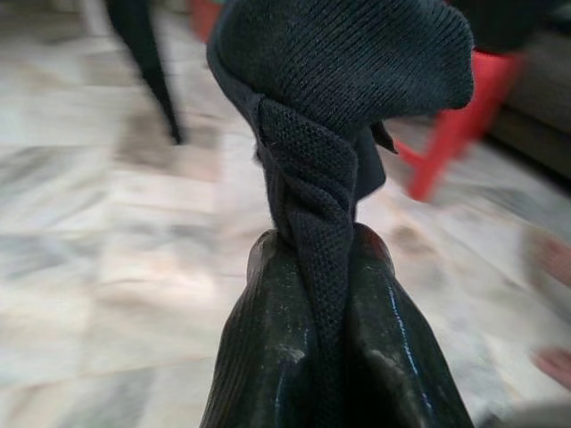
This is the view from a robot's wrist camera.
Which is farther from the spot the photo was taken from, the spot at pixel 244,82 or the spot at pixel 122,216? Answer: the spot at pixel 122,216
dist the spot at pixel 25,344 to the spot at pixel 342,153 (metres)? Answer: 0.932 metres
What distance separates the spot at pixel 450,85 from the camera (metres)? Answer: 0.074 metres
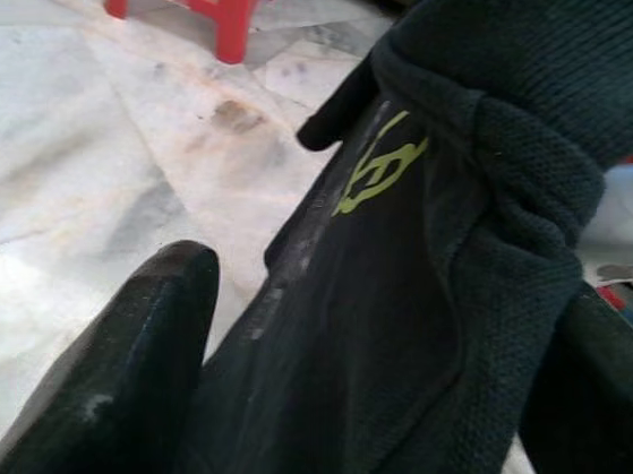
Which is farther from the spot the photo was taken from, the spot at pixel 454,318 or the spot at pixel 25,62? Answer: the spot at pixel 25,62
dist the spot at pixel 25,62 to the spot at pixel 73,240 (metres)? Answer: 0.415 metres
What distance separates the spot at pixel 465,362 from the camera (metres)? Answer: 0.061 metres
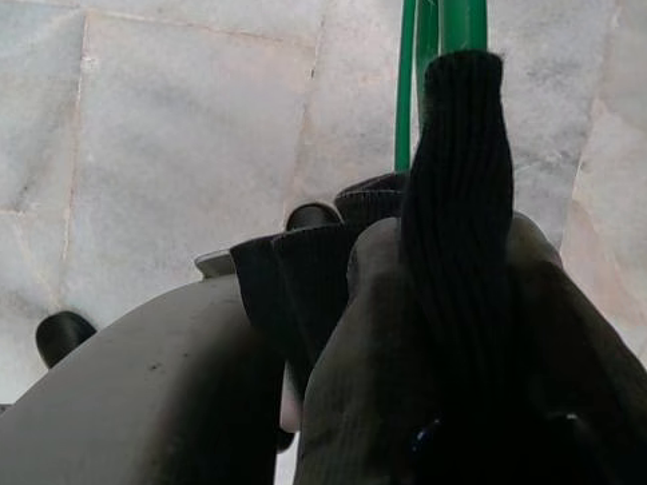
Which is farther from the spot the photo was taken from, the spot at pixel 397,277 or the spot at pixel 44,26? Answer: the spot at pixel 44,26
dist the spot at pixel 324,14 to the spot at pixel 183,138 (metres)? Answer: 0.217 metres
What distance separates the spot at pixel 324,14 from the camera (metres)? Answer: 0.604 metres
